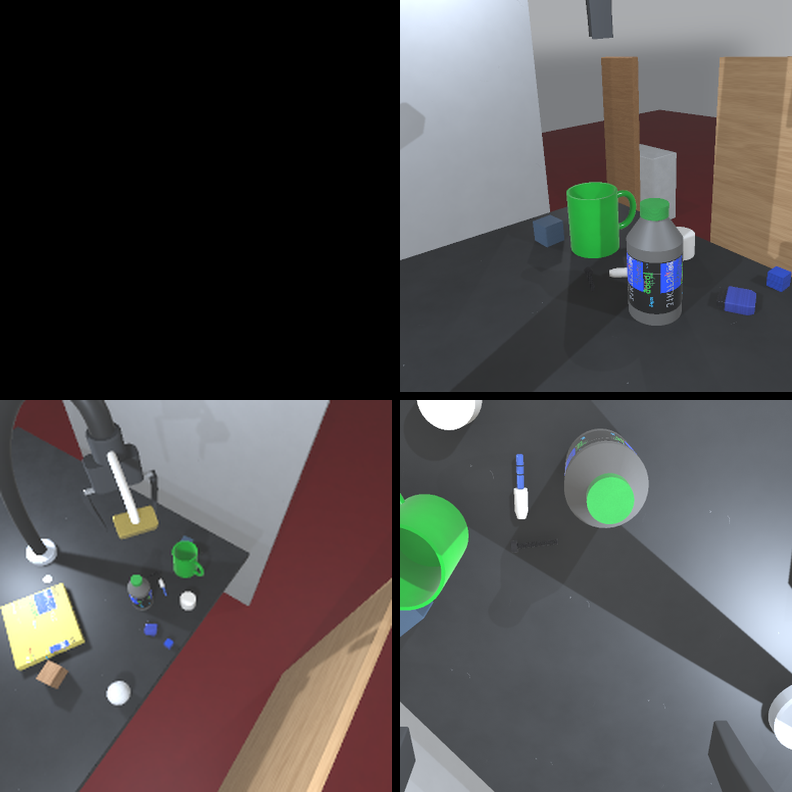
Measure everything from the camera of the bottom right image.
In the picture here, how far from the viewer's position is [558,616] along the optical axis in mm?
474

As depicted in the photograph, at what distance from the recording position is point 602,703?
526 mm

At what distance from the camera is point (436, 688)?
1.662ft

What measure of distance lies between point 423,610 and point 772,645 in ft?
1.18

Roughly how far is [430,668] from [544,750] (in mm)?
170

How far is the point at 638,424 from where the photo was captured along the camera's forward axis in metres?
0.40

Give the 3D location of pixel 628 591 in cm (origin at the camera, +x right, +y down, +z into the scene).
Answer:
(3.3, -0.4, 46.6)

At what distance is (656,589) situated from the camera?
1.528 feet

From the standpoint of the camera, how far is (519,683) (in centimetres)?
50.8

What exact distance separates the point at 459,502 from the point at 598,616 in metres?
0.18

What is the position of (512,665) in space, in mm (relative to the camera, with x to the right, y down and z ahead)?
(-91, 76, 498)

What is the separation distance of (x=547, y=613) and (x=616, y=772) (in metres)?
0.23

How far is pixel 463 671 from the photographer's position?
0.50m

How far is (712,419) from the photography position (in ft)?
1.31

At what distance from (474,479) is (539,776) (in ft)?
1.20

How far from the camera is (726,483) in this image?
1.389 feet

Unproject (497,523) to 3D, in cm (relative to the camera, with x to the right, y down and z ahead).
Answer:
(-9.2, -6.8, 42.9)
